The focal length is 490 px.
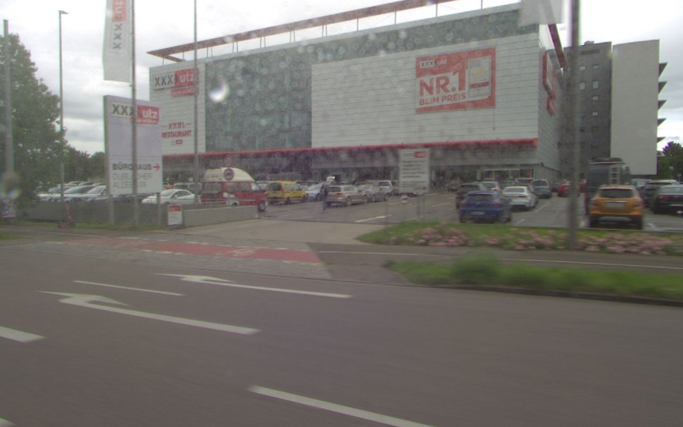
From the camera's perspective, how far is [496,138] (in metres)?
70.4

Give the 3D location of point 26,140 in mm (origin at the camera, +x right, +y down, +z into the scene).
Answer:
(-17142, -3808, 25228)

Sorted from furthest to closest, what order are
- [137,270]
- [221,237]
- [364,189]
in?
1. [364,189]
2. [221,237]
3. [137,270]

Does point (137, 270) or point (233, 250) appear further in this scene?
point (233, 250)

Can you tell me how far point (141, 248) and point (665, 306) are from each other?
12996 mm

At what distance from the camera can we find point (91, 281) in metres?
9.20

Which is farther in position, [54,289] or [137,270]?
[137,270]

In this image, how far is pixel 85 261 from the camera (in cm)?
1231

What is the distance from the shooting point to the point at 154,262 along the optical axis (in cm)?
1237

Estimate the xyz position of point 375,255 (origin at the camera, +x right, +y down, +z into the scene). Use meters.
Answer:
(0.85, 1.02, 12.61)

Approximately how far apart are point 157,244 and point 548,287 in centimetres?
1167

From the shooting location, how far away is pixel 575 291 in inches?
319

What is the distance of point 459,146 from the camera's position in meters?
67.6

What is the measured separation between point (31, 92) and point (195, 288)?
22.7 m

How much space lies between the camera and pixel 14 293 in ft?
25.5

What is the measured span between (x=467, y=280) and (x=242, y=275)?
465 cm

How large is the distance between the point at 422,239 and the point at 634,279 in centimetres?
649

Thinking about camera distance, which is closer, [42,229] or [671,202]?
[42,229]

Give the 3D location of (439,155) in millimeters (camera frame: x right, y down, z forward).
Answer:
(14543, -8413, 74044)

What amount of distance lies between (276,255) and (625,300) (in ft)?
26.7

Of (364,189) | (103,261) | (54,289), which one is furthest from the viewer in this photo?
(364,189)

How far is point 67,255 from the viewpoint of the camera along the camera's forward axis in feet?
43.5

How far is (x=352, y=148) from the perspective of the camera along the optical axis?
73991mm
